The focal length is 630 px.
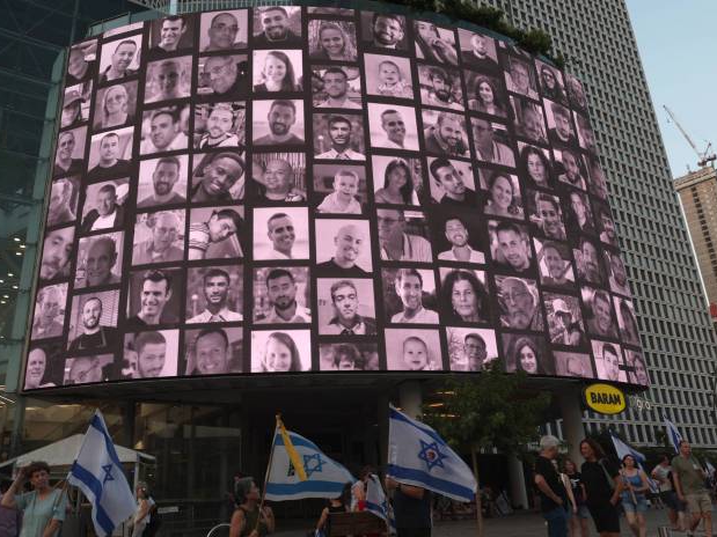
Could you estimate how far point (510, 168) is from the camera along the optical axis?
3712 cm

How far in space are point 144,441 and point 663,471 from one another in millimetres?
24345

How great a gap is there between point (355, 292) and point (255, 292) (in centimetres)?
472

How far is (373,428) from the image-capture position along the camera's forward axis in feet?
147

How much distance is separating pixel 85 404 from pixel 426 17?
30.2 meters

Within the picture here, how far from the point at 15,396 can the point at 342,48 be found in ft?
82.4

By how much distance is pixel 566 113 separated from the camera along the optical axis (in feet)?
142

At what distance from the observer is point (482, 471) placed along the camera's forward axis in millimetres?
44910

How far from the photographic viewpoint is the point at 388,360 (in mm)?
29491

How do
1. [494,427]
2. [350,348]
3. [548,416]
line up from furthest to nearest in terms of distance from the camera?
1. [548,416]
2. [350,348]
3. [494,427]

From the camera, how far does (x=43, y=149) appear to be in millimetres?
34287

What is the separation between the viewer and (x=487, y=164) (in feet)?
119

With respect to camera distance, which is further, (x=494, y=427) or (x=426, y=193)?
(x=426, y=193)

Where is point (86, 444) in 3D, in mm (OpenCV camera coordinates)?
(-4167, 2707, 9434)

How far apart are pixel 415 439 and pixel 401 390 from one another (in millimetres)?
22073

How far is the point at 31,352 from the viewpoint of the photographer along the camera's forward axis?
29710 mm

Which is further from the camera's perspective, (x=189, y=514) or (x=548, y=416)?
(x=548, y=416)

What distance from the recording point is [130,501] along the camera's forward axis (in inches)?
377

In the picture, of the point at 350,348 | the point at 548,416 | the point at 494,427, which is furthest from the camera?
the point at 548,416

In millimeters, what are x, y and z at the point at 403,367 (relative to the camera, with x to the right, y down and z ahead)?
(2083, 4605, 29633)

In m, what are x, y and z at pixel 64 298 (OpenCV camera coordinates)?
(-14.49, 1.45, 30.27)

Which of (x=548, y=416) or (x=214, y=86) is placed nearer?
(x=214, y=86)

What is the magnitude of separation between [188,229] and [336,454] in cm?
2343
